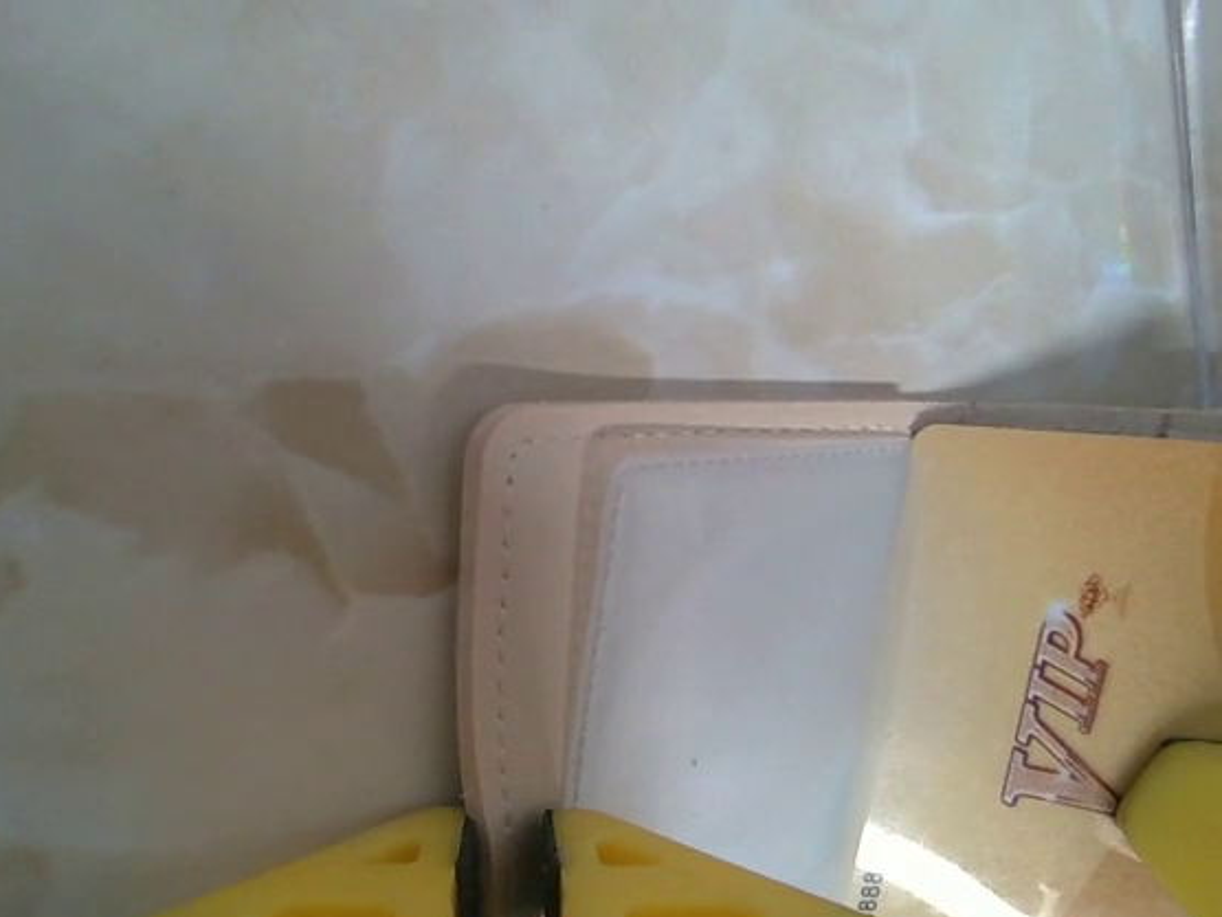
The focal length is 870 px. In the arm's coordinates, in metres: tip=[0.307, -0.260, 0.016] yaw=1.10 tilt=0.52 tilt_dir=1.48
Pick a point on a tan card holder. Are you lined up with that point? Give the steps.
Tan card holder: at (524, 550)
Spot straight below the gripper: (511, 850)
Offset right in the picture ≈ 0.002 m
Offset up in the picture ≈ 0.034 m
Picture right, in the arm's axes = (cos(yaw), sin(yaw)) = (cos(1.10), sin(1.10)) = (0.454, 0.891)
Picture up, in the arm's axes = (-sin(yaw), cos(yaw)) = (-0.891, 0.454)
Move = offset right × picture right + offset up × picture up = 0.002 × (0.454, 0.891) + 0.034 × (-0.891, 0.454) = (-0.029, 0.017) m
New position = tip + move = (0.307, -0.260) + (-0.029, 0.017) = (0.278, -0.243) m
Length of the move = √((-0.029)² + 0.017²) = 0.034 m
Lined up (within 0.02 m)? 0.034 ≥ 0.02, so no
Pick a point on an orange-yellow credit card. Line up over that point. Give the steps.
Orange-yellow credit card: at (1047, 638)
Spot straight below the gripper: (511, 850)
Offset right in the picture ≈ 0.072 m
Offset up in the picture ≈ 0.015 m
Picture right, in the arm's axes = (cos(yaw), sin(yaw)) = (cos(1.10), sin(1.10)) = (0.454, 0.891)
Picture up, in the arm's axes = (-sin(yaw), cos(yaw)) = (-0.891, 0.454)
Move = offset right × picture right + offset up × picture up = 0.072 × (0.454, 0.891) + 0.015 × (-0.891, 0.454) = (0.019, 0.071) m
New position = tip + move = (0.307, -0.260) + (0.019, 0.071) = (0.326, -0.189) m
Length of the move = √(0.019² + 0.071²) = 0.073 m
Lined up before moving (within 0.02 m)? 0.073 ≥ 0.02, so no
